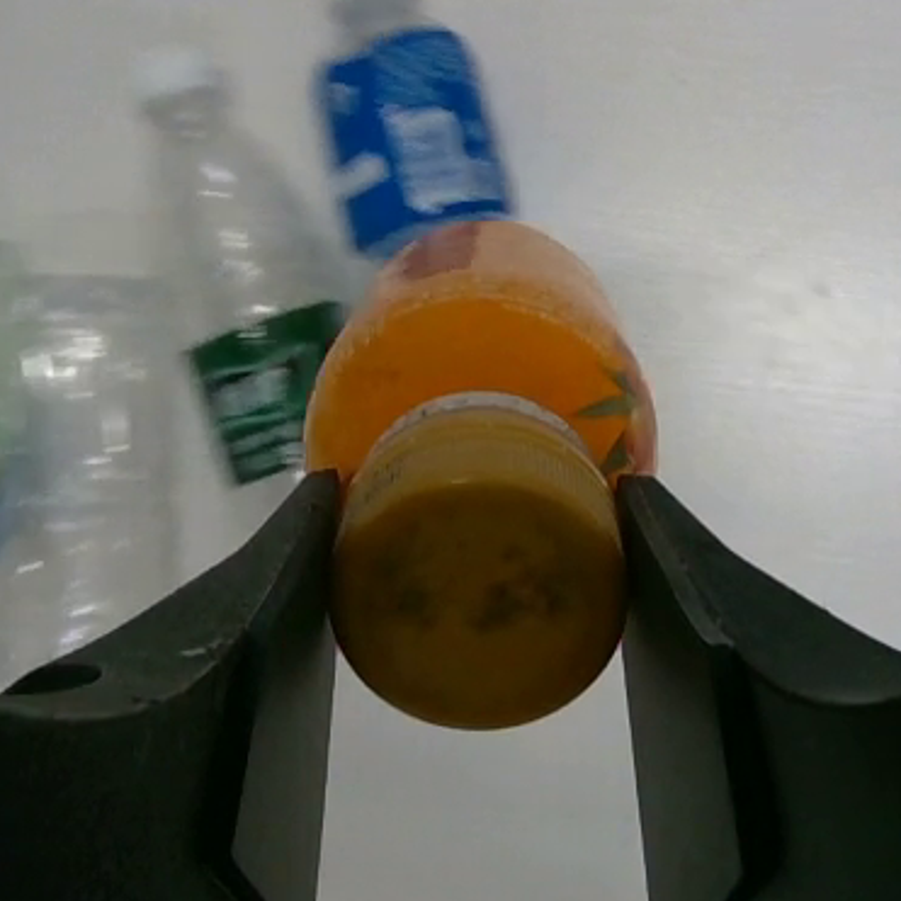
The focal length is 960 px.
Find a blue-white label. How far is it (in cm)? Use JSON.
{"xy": [414, 149], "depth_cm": 34.1}
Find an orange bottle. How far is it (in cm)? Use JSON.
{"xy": [484, 409], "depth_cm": 11.9}
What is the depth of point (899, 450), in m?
0.370
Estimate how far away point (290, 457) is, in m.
0.344
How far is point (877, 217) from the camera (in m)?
0.369
